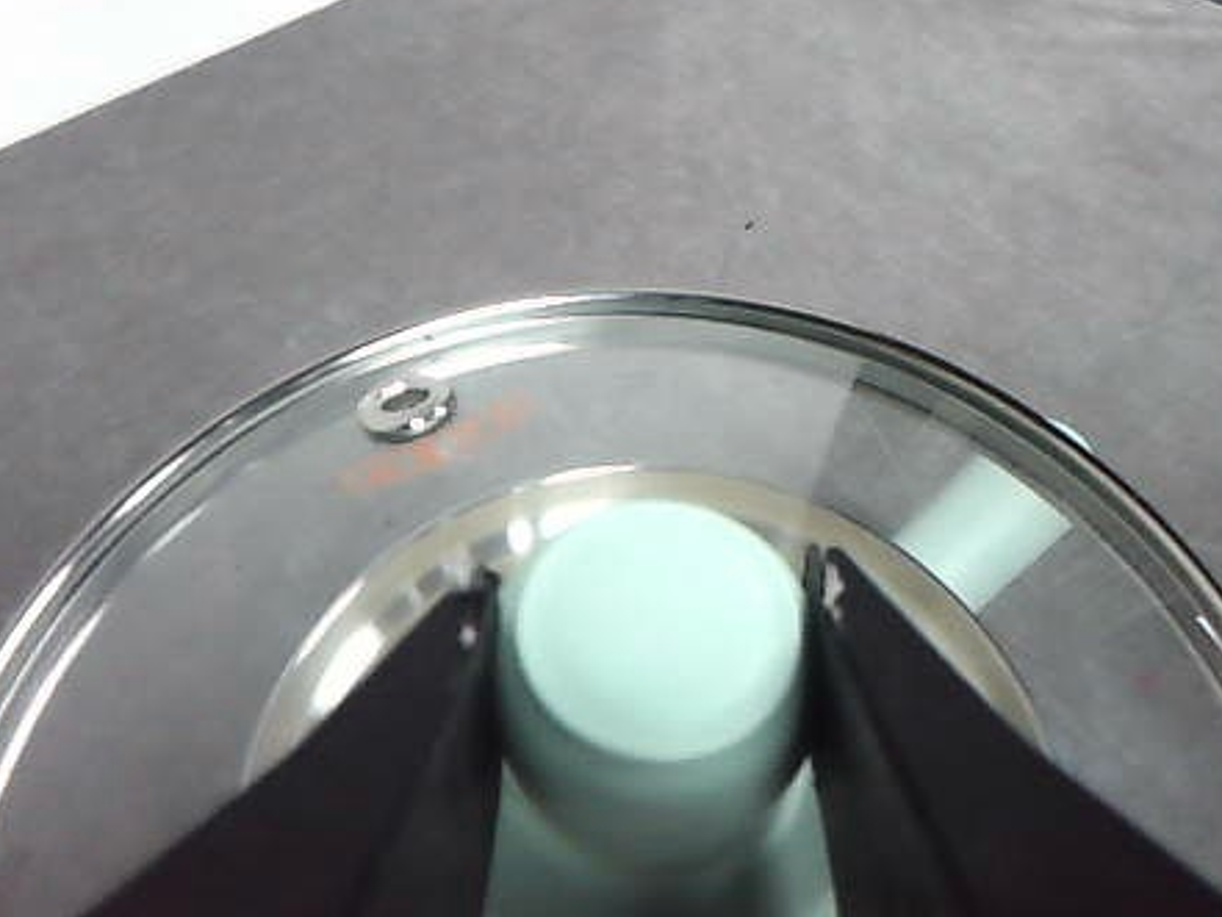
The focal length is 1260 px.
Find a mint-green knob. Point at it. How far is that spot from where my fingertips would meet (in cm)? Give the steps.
Where the fingertips would meet: at (654, 554), depth ~ 13.3 cm
Mint-green knob: at (649, 644), depth ~ 10.4 cm
Ahead = object depth - fingertip depth = 10.4 - 13.3 = -2.9 cm
Right of the fingertips ~ 0.0 cm
Down from the fingertips ~ 0.1 cm
Distance = sqrt(ahead**2 + right**2 + down**2) = sqrt((-2.9)**2 + 0.0**2 + 0.1**2) = 2.9 cm
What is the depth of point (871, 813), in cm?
9.4
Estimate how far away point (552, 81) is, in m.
0.650
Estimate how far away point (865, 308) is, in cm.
54.2
